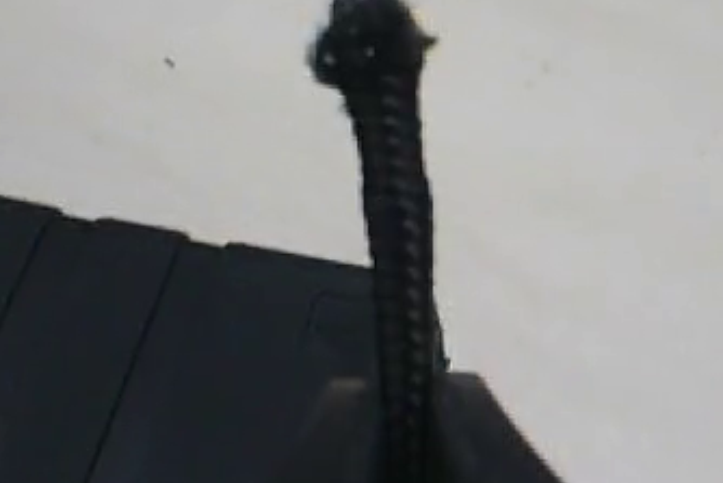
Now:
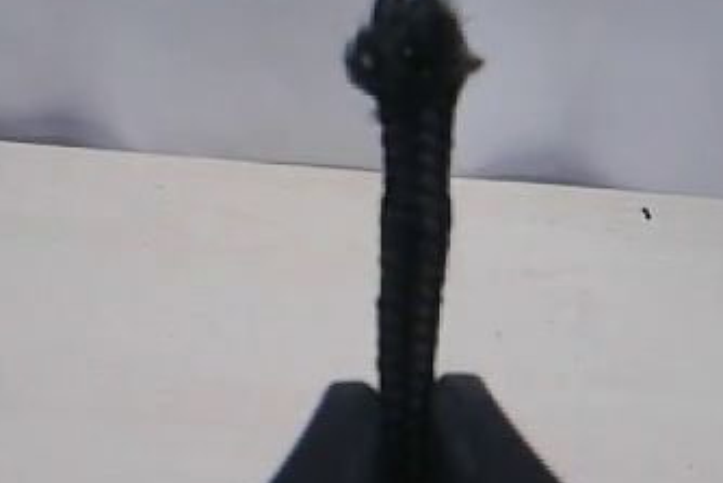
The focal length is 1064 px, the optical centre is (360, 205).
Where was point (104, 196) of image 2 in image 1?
[706, 24]
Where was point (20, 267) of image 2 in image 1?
[610, 83]
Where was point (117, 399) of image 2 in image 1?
[708, 255]
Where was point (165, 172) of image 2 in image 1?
out of view
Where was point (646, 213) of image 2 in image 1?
out of view
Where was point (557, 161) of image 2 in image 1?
out of view
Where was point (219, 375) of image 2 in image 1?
out of view
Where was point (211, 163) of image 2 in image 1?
out of view
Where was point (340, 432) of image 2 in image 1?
on the gripper
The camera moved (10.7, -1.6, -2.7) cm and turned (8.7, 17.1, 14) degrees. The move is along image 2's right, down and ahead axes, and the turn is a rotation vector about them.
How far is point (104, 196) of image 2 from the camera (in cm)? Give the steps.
Match in image 1: (706, 24)
Lens distortion: small
Without the rotation = (706, 24) rotated by (-8.7, -17.1, -14) degrees = (345, 155)
Parallax in x = 345 - 104 = 241 px
Pixels from centre = 345 - 360 = -15 px
Depth = (focal length · move right - pixels from centre · move ahead) / parallax = (1064 · 10.7 - (-15) · (-2.7)) / 241 = (11384.8 - 40.5) / 241 = 11344.3 / 241 = 47.1 cm
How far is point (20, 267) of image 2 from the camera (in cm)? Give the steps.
Match in image 1: (610, 83)
Lens distortion: small
Without the rotation = (610, 83) rotated by (-8.7, -17.1, -14) degrees = (273, 229)
Parallax in x = 273 - 20 = 253 px
Pixels from centre = 273 - 360 = -87 px
Depth = (focal length · move right - pixels from centre · move ahead) / parallax = (1064 · 10.7 - (-87) · (-2.7)) / 253 = (11384.8 - 234.9) / 253 = 11149.9 / 253 = 44.1 cm
